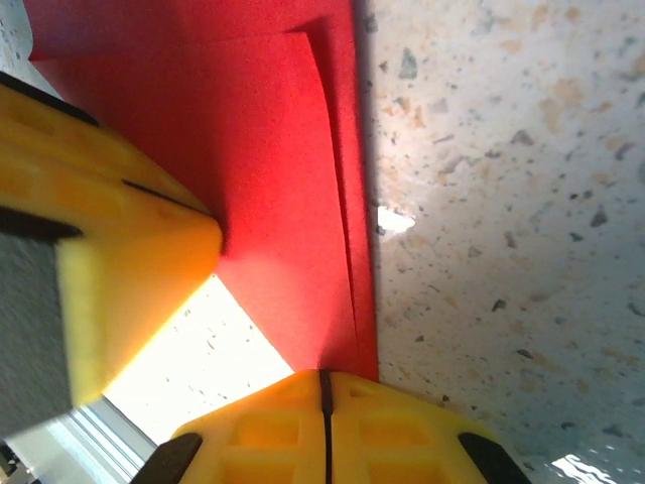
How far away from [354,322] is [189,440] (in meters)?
0.04

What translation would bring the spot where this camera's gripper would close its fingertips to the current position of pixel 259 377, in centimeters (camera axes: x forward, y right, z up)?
(1.8, -2.0, -0.3)

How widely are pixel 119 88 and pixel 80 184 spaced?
0.04 meters

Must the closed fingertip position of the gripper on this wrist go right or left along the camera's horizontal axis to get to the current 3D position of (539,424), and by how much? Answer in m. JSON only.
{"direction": "right", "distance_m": 0.035}

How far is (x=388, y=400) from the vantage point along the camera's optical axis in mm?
74

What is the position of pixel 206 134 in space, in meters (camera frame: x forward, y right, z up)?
(0.079, -0.024, 0.022)

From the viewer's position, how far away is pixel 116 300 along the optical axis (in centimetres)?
6.3

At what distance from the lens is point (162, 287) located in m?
0.07

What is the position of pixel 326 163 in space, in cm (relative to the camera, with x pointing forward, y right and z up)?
(6.6, 0.0, 1.4)

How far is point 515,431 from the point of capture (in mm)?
69

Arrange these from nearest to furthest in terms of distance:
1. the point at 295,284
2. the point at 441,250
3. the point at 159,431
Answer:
the point at 441,250
the point at 295,284
the point at 159,431

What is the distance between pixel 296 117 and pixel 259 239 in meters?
0.03

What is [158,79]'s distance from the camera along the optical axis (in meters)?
0.08

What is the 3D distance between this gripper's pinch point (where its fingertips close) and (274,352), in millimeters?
18

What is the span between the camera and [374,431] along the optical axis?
0.232 feet

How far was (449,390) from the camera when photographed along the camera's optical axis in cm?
7.4

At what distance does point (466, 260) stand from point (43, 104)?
88mm

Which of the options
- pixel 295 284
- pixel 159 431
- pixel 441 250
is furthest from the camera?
pixel 159 431

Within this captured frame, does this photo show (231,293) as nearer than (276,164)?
No

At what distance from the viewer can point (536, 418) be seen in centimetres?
6.6

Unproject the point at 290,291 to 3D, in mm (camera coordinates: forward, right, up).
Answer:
(85, -7, -10)

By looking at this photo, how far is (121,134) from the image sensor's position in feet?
0.31

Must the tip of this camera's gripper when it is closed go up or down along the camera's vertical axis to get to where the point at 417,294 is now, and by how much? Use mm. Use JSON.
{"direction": "up", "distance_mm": 26}

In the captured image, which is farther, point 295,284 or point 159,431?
point 159,431

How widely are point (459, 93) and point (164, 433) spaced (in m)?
0.19

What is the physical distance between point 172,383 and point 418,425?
0.374 feet
